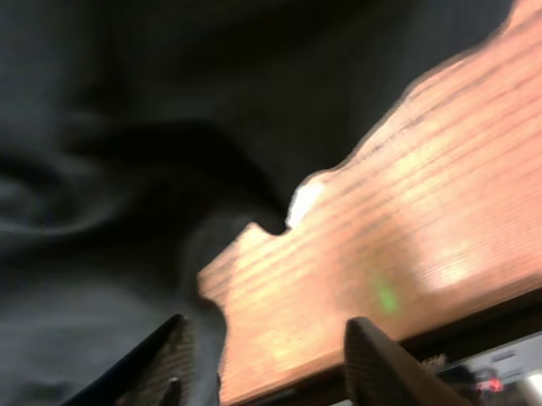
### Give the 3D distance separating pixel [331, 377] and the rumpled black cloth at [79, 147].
approx. 9.4in

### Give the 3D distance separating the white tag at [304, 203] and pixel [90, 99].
approx. 3.7in

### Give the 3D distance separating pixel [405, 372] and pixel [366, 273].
approx. 5.9in

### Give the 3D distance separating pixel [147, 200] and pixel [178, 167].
approx. 0.8in

